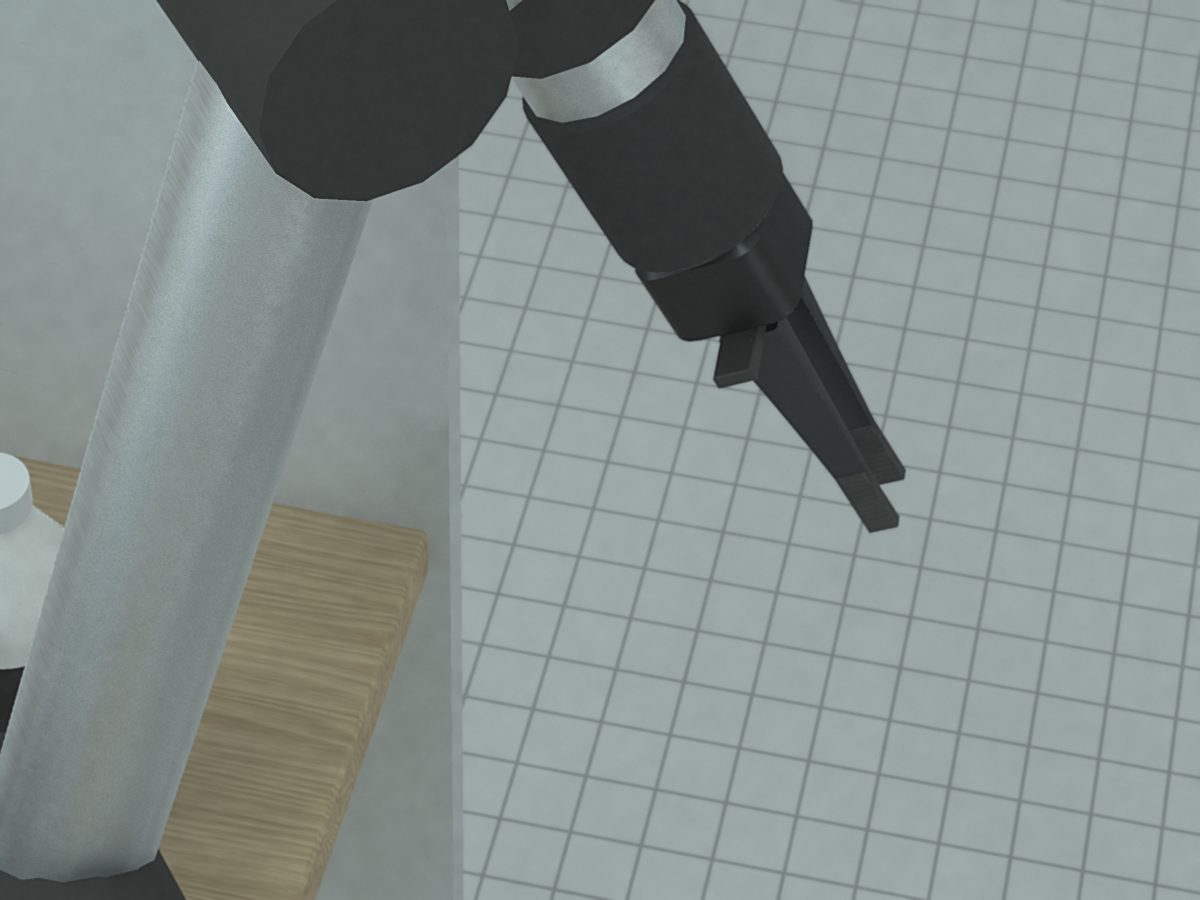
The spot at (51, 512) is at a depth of 1.41 metres.
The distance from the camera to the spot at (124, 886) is 1.10 metres.
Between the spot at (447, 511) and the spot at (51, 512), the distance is 0.17 metres.
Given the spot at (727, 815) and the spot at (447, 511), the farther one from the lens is the spot at (727, 815).
